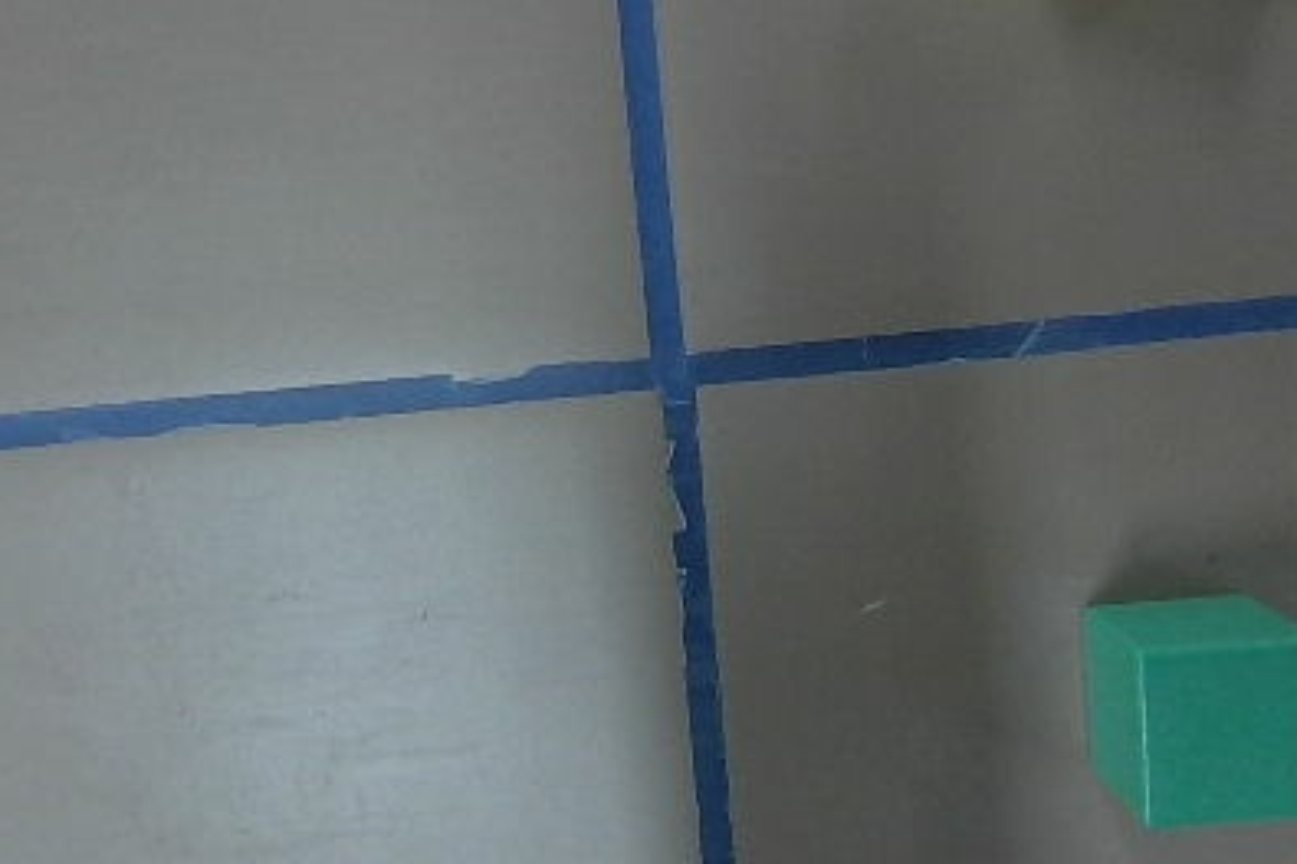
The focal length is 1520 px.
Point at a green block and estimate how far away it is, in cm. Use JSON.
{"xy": [1209, 734], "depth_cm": 39.8}
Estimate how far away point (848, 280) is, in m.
0.434
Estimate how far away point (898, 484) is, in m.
0.441
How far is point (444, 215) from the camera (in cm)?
42.9
